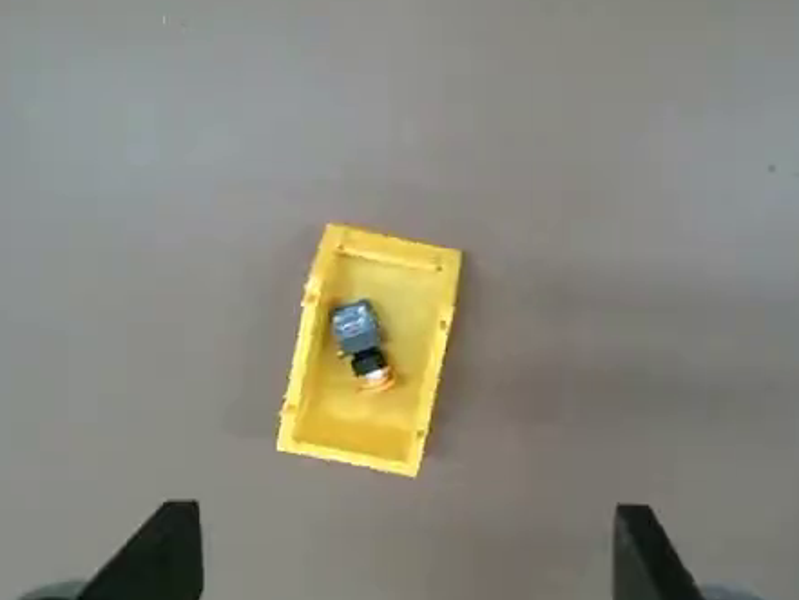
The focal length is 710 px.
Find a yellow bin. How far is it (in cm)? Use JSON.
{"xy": [334, 421], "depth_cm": 61.1}
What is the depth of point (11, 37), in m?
0.580
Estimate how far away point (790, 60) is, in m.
0.608
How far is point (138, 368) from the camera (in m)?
0.617
